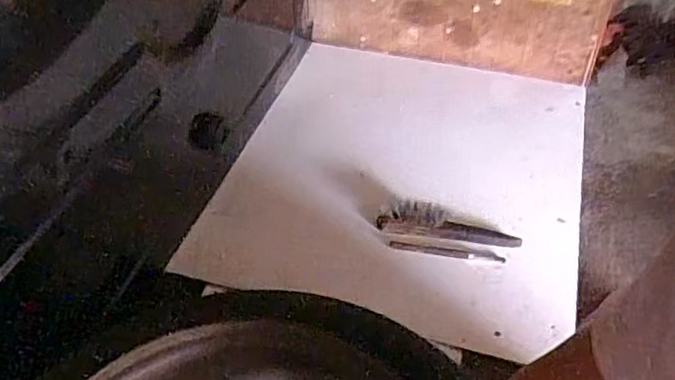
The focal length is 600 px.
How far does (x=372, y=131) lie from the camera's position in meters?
1.06

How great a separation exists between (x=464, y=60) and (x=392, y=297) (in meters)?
0.56

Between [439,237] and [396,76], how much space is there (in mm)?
421

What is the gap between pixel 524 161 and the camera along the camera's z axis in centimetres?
100.9

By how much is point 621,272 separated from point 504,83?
2.564ft

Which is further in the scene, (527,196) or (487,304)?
(527,196)

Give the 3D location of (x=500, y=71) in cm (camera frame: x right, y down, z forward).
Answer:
(31.2, -22.6, 115.8)

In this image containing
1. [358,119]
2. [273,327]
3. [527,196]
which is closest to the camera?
[273,327]

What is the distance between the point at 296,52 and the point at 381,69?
0.17 meters

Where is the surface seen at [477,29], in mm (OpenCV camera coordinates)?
(260, -299, 1127)

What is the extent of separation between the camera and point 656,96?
2.14 metres

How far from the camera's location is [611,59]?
2.19m

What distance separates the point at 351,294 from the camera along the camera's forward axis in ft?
2.73

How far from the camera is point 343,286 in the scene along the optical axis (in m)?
0.84

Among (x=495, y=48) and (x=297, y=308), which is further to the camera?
(x=495, y=48)

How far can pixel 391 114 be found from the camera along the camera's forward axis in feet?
3.62

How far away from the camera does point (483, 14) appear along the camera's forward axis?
1.10 m

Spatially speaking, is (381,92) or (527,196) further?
(381,92)

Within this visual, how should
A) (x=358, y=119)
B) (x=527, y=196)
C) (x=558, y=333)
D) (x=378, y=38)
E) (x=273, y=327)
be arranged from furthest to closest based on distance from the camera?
1. (x=378, y=38)
2. (x=358, y=119)
3. (x=527, y=196)
4. (x=558, y=333)
5. (x=273, y=327)

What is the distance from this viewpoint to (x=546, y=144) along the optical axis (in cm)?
103.1

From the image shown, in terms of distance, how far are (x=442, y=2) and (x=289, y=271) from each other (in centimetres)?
58.6

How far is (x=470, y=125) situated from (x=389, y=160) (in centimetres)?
17.5

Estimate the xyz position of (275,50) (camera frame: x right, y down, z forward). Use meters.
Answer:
(-0.123, -0.275, 1.192)
